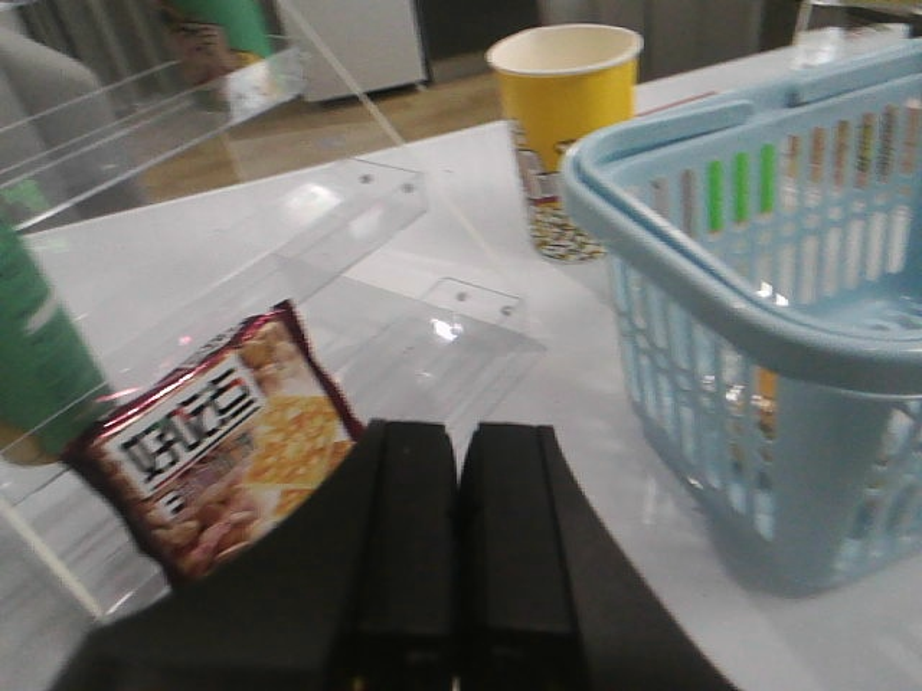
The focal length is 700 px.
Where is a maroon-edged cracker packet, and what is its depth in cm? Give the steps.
Location: (203, 461)
Edge pixels: (124, 519), (325, 374)
Apparent span = sqrt((325 - 124)**2 + (519 - 374)**2) = 248 px
Actual span ~ 13.1 cm
Depth = focal length * actual span / apparent span = 700 * 13.1 / 248 = 37.0 cm
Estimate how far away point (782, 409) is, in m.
0.290
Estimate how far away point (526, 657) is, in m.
0.071
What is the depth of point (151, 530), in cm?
35.3
